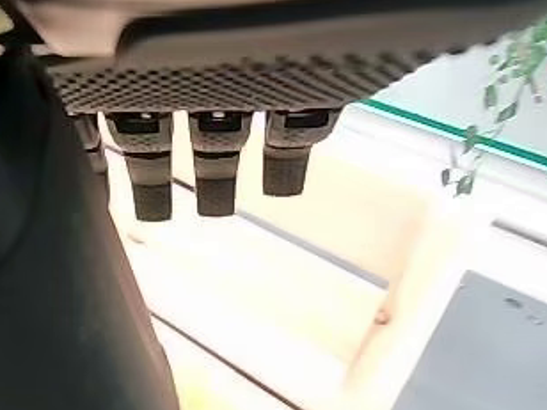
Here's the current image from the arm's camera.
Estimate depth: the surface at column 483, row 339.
43.7 cm.

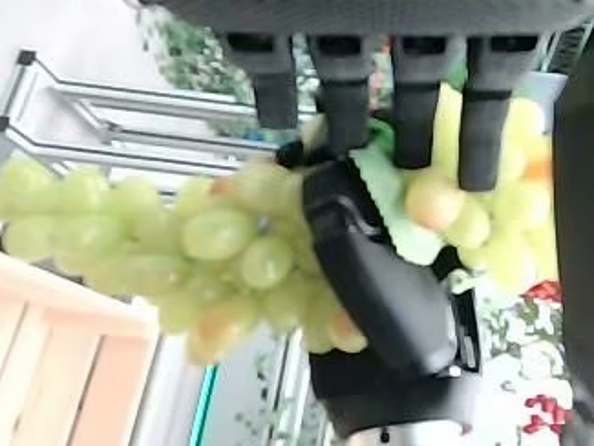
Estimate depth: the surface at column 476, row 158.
15.7 cm.

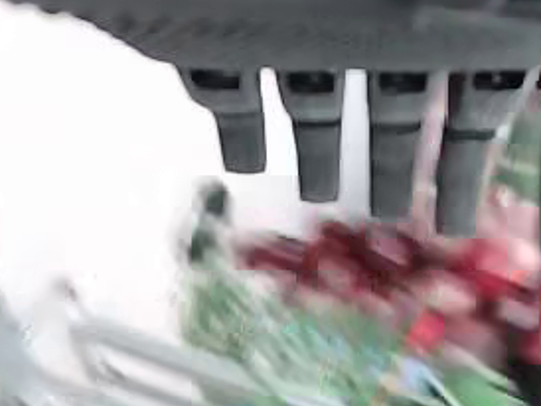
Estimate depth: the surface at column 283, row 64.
8.2 cm.

